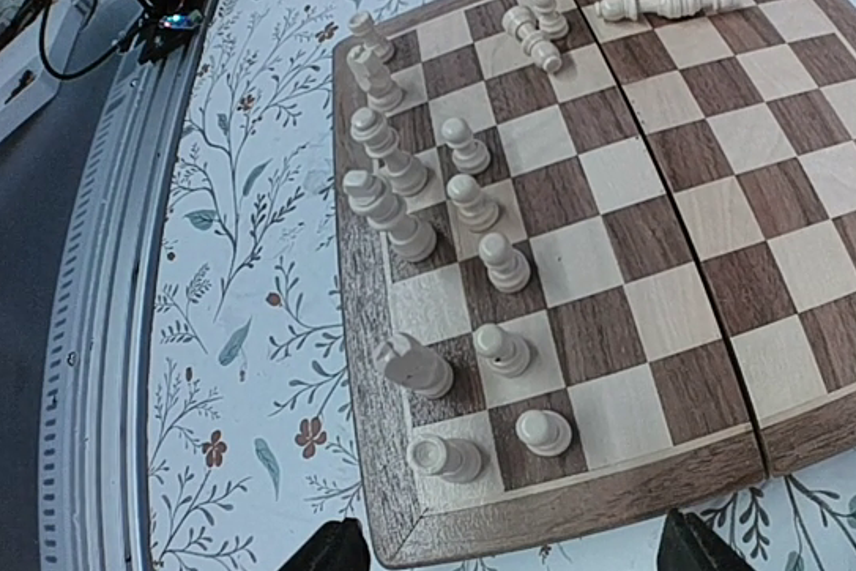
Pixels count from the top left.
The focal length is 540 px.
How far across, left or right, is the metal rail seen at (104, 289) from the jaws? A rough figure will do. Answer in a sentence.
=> To line the gripper up with the metal rail seen at (104, 289), it needs to move 28 centimetres left.
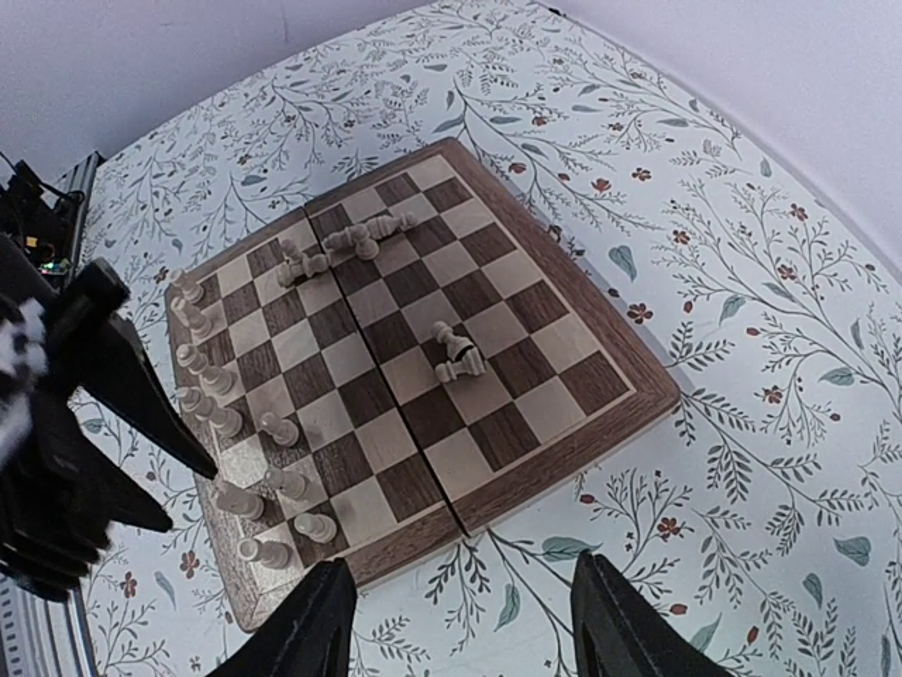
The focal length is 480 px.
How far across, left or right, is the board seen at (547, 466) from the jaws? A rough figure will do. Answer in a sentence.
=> To line the gripper up with the board seen at (547, 466), it needs to move 5 centimetres right.
